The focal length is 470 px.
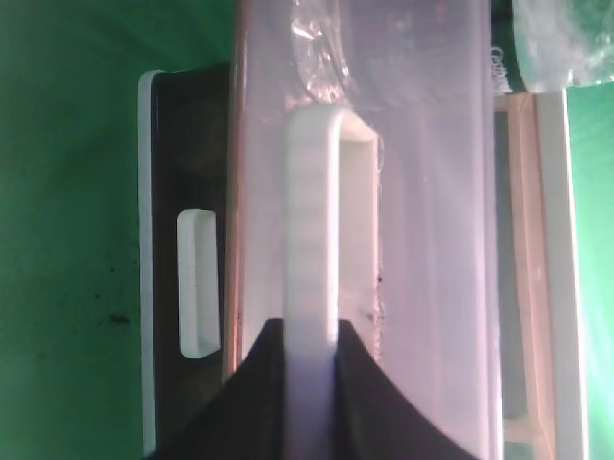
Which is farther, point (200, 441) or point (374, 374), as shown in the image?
point (374, 374)

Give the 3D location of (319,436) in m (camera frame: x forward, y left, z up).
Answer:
(0.095, -0.002, -0.045)

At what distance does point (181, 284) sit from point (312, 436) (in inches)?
9.06

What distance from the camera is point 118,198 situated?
341 mm

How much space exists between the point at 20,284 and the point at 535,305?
0.283 metres

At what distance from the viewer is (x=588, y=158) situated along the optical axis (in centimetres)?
43.1

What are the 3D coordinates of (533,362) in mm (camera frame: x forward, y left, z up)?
(257, -122, -81)

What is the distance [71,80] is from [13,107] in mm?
51

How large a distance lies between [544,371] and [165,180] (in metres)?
0.274

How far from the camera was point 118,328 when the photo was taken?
32.9 cm

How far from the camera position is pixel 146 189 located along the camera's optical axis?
1.171ft

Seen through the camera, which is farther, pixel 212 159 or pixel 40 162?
pixel 212 159

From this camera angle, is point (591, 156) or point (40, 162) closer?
point (40, 162)

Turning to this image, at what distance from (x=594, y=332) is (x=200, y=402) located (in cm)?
34.6

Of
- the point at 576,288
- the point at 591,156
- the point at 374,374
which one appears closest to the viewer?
the point at 374,374

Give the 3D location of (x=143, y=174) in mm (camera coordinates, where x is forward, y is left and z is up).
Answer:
(359, 126, 29)

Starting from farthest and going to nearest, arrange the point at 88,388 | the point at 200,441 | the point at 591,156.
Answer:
1. the point at 591,156
2. the point at 88,388
3. the point at 200,441

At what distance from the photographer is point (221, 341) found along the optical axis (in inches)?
13.02

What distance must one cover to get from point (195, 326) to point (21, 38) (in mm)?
202

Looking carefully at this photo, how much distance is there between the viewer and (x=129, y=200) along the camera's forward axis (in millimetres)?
351

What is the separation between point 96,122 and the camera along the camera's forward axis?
328 millimetres

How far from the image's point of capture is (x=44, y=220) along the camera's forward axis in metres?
0.282

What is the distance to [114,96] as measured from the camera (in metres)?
0.347
